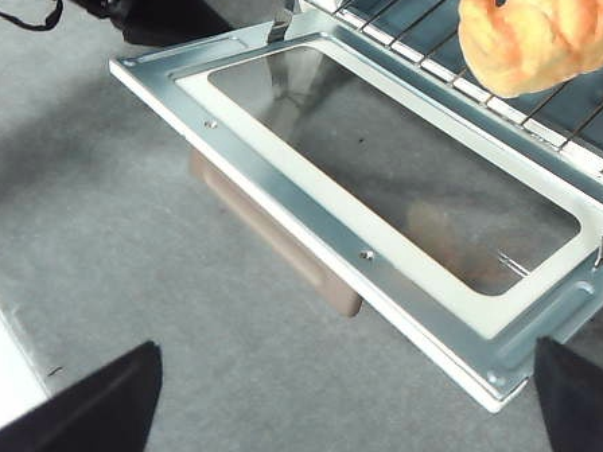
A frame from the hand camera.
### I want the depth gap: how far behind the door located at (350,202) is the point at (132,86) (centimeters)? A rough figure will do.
5

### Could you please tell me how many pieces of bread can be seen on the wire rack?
There is one piece of bread on the wire rack.

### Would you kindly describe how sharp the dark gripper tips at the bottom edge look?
Blurry and out of focus

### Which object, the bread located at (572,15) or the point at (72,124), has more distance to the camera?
point at (72,124)

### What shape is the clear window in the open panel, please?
Rectangular with rounded corners

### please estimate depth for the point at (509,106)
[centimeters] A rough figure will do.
36

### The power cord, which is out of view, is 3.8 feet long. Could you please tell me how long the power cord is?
The power cord is 3.8 feet long.

